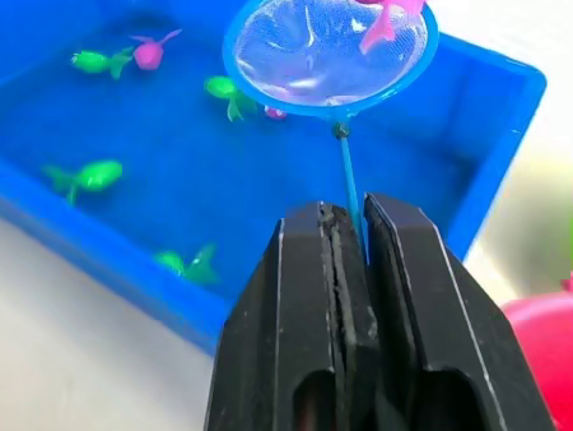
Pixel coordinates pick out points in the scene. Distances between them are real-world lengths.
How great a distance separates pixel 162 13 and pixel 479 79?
231mm

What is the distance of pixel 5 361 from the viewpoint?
24.7cm

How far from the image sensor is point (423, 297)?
6.2 centimetres

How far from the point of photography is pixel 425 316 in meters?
0.060

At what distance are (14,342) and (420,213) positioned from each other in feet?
0.783

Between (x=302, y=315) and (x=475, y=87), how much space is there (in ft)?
0.754

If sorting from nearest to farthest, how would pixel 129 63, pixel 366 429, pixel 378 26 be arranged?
pixel 366 429 → pixel 378 26 → pixel 129 63

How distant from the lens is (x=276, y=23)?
0.178 m

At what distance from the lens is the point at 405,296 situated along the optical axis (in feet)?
0.209

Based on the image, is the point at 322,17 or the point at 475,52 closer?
the point at 322,17

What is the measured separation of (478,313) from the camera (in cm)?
6.1

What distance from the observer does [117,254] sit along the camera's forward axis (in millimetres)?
199

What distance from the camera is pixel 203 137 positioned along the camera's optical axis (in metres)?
0.307

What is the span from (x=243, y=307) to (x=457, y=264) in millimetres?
29

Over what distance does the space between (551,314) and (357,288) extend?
0.344 ft

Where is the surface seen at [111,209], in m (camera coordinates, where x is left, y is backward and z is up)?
(0.095, -0.279, 0.003)

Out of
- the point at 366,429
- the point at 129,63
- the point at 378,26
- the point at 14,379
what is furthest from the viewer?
the point at 129,63

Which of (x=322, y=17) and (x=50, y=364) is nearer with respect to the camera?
(x=322, y=17)

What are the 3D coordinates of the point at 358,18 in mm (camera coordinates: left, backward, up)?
(-25, -172, 70)

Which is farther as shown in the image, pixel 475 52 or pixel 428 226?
pixel 475 52

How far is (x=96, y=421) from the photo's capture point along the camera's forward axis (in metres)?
0.229

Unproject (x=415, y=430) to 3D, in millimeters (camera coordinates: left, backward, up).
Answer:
(-16, -61, -26)

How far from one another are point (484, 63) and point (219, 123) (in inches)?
6.27
